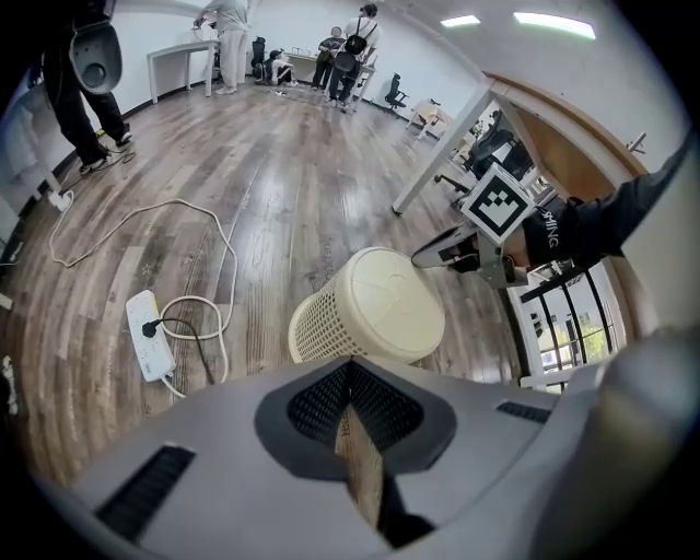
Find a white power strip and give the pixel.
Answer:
(156,358)

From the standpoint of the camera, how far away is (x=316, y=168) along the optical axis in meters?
0.778

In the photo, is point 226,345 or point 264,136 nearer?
point 226,345

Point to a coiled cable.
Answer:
(208, 317)

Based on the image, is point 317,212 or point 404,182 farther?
point 404,182

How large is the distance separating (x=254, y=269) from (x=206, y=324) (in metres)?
0.197

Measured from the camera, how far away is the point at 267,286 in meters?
0.433

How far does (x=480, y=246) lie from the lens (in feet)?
0.581

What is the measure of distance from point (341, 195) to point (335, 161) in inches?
14.14

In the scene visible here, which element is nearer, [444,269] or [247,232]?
[247,232]

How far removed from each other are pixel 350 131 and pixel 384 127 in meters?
1.297

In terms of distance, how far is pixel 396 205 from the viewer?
809 millimetres

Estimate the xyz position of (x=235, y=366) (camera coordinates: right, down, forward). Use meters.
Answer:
(-0.271, 0.215, 0.316)

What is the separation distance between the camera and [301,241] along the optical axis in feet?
1.772

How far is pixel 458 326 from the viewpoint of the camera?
2.074 ft

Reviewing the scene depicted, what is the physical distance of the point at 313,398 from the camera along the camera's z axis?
0.227 ft

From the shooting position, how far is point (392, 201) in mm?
878

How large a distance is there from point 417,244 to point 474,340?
54.0 cm

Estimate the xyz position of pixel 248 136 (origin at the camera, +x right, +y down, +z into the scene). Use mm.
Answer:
(-634, -884, 748)
